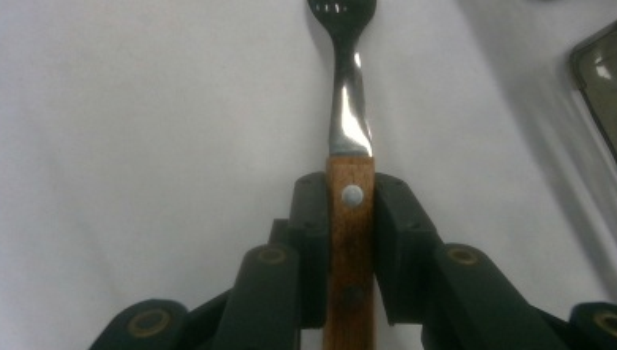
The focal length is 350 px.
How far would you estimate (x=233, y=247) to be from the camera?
4.44 inches

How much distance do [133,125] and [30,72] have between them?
38mm

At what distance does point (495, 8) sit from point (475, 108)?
0.124 feet

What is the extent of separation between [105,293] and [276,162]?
6.9 cm

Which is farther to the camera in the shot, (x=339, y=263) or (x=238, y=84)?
(x=238, y=84)

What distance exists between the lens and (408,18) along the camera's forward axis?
120mm

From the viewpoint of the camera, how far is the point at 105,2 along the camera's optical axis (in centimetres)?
11.9

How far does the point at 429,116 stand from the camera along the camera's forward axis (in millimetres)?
118

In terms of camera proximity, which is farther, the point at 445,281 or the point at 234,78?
the point at 234,78

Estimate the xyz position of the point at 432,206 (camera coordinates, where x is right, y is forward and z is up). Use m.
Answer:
(0.042, 0.115, -0.011)

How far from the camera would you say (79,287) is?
4.35 inches

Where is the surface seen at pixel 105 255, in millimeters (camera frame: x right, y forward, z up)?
(-65, 112, -26)

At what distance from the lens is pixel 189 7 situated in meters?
0.119

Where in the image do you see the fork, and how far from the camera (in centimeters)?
(350, 130), 9.3 centimeters

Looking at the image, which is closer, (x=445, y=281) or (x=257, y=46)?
(x=445, y=281)

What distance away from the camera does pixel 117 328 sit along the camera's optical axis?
0.054 meters

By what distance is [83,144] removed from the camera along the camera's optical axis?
4.50 inches

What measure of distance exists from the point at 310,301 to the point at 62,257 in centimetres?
8.9
